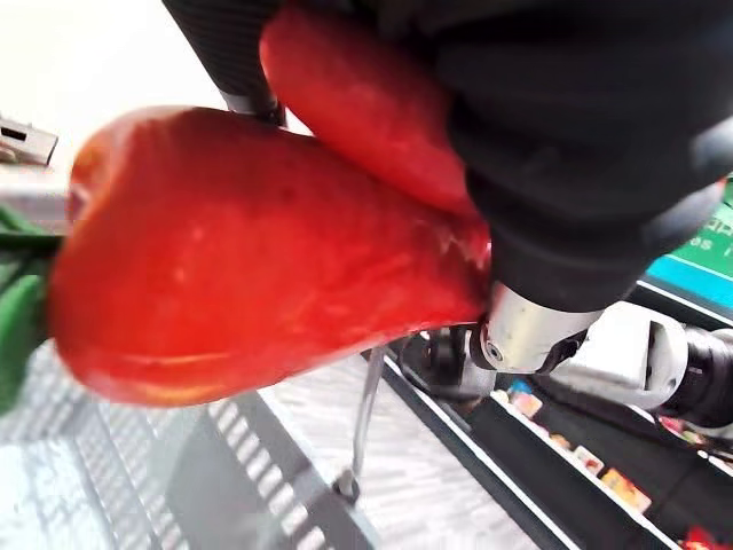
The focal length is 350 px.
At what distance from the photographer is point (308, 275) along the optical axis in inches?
3.23

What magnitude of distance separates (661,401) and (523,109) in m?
0.269

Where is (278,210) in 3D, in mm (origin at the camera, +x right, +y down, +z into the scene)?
(-20, -16, 71)

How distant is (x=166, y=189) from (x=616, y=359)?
264 millimetres

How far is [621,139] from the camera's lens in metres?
0.048

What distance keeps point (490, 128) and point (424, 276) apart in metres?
0.041

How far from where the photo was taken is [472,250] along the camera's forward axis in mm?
96

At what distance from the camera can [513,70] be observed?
5.0cm

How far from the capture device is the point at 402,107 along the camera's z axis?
63mm

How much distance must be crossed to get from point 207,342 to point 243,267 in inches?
0.73

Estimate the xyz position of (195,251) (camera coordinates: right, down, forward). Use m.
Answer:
(-0.035, -0.007, 0.067)

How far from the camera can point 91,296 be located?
64 mm

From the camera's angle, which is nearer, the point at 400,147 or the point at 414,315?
the point at 400,147

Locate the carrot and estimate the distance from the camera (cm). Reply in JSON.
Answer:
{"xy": [251, 251], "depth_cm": 7.3}

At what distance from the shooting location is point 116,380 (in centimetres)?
7.2

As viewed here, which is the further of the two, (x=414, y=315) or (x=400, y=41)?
(x=414, y=315)

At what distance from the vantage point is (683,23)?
0.117ft

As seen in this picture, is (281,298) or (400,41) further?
(281,298)
